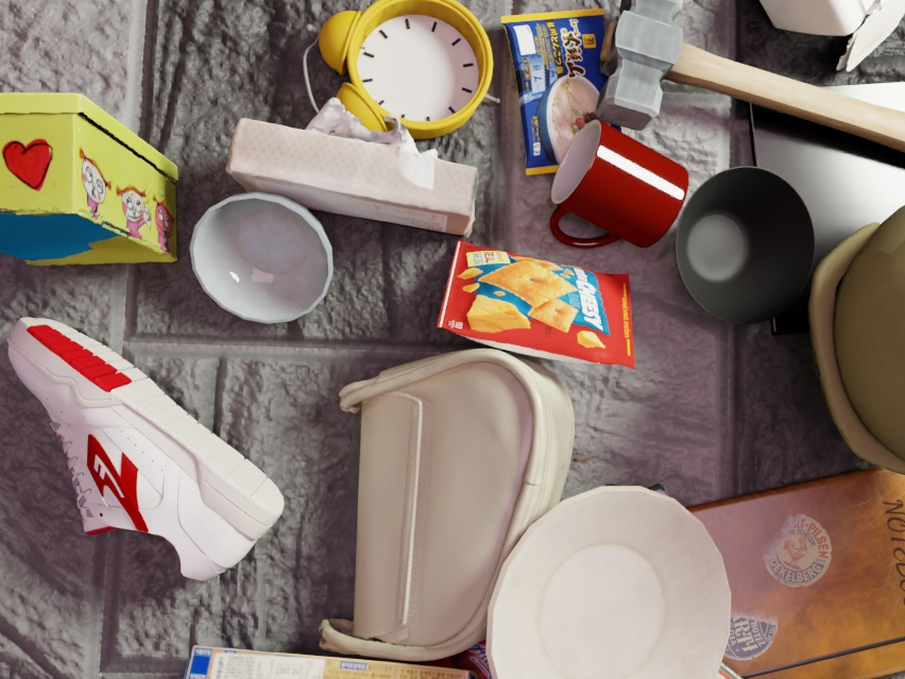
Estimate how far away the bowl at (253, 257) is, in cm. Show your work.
Opposite edges: (190, 257), (333, 258)
Physical span ≈ 10.9 cm
Span in the image = sqrt((333 - 190)^2 + (258 - 257)^2) = 143 px
Focal length ≈ 970 px
Distance = focal length * physical span / span in the image = 970 * 10.9 / 143 = 73.9 cm
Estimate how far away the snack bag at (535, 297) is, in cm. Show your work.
Opposite edges: (444, 289), (632, 328)
Physical span ≈ 14.7 cm
Span in the image = sqrt((632 - 444)^2 + (328 - 289)^2) = 192 px
Distance = focal length * physical span / span in the image = 970 * 14.7 / 192 = 74.3 cm
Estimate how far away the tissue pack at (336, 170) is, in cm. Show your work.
Opposite edges: (231, 147), (475, 190)
Physical span ≈ 18.9 cm
Span in the image = sqrt((475 - 231)^2 + (190 - 147)^2) = 248 px
Distance = focal length * physical span / span in the image = 970 * 18.9 / 248 = 73.9 cm
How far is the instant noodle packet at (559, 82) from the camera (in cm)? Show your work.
Opposite edges: (535, 13), (552, 174)
Physical span ≈ 13.3 cm
Span in the image = sqrt((552 - 535)^2 + (174 - 13)^2) = 162 px
Distance = focal length * physical span / span in the image = 970 * 13.3 / 162 = 79.6 cm
